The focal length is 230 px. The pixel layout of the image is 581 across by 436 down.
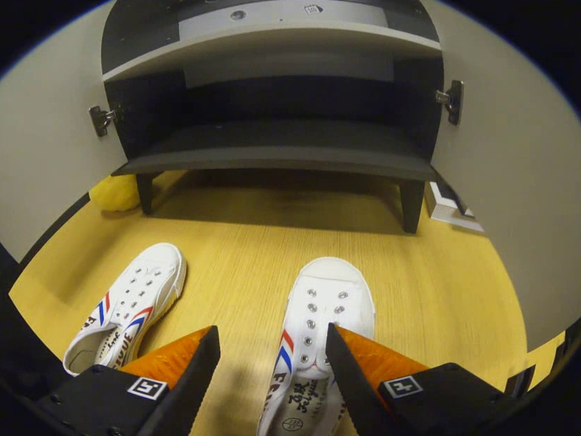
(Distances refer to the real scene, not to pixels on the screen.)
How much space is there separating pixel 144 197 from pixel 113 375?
38.2 centimetres

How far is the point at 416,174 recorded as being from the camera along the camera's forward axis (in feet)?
0.788

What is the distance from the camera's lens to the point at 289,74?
1.364ft

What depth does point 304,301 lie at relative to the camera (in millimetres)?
188

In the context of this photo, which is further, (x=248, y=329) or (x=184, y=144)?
(x=184, y=144)

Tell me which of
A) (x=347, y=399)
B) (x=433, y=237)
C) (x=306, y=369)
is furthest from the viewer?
(x=433, y=237)

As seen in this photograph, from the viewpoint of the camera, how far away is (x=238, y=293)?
0.246 meters

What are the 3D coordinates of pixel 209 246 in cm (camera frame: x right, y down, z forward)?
(-11.9, 4.6, 31.1)

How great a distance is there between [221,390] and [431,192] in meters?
0.481

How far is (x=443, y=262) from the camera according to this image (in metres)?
0.276

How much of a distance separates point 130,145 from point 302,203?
1.081ft

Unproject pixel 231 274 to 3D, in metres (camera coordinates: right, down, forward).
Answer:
(-0.075, 0.081, 0.270)

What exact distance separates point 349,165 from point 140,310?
29.1 cm

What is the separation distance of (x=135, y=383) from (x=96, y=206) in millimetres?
585

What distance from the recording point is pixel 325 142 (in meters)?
0.313

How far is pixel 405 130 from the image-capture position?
1.174 ft

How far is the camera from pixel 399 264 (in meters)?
0.279

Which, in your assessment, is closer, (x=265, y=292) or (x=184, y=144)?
(x=265, y=292)

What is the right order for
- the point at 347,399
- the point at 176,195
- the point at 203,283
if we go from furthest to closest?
the point at 176,195, the point at 203,283, the point at 347,399

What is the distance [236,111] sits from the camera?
1.573 ft

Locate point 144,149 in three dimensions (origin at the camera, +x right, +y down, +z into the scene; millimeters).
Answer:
(-265, -153, 333)

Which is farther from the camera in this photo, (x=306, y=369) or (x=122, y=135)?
(x=122, y=135)

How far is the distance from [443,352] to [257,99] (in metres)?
0.620
